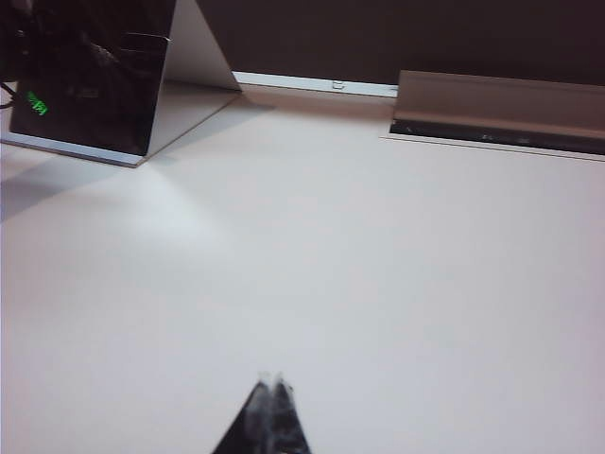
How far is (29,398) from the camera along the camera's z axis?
0.790 ft

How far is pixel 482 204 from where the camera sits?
0.412 metres

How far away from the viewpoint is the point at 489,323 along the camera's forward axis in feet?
0.961

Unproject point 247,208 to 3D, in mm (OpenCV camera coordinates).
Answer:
(-58, -17, 403)

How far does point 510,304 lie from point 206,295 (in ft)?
0.712

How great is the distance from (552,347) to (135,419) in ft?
0.833

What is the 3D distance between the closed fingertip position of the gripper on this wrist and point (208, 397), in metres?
0.148

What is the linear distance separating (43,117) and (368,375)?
1.587ft

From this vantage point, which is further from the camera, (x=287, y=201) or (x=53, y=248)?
(x=287, y=201)

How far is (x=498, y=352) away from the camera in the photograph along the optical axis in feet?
0.898

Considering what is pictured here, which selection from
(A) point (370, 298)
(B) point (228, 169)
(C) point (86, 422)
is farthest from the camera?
(B) point (228, 169)

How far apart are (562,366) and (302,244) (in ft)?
0.657

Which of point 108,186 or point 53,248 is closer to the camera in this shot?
point 53,248

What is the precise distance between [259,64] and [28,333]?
54.1cm

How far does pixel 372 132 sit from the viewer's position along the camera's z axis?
0.551 meters

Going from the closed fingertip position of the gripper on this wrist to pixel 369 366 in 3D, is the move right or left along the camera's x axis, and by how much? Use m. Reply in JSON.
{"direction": "right", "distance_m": 0.046}

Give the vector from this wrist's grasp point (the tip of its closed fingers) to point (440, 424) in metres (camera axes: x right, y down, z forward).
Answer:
(0.081, 0.062, 0.122)

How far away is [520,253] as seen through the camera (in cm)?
35.3

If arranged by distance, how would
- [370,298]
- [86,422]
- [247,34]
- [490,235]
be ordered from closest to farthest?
1. [86,422]
2. [370,298]
3. [490,235]
4. [247,34]

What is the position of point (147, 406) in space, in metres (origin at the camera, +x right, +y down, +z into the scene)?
(-0.088, 0.099, 0.238)

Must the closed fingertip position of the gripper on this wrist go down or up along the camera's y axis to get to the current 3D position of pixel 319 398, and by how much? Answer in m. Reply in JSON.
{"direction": "down", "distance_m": 0.052}

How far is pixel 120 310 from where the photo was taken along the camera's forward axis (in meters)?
0.294

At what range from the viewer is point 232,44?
2.252 feet

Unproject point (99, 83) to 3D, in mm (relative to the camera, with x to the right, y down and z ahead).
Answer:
(-239, -164, 495)

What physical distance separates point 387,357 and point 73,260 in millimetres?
247

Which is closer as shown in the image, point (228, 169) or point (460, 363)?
point (460, 363)

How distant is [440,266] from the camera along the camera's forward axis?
341 mm
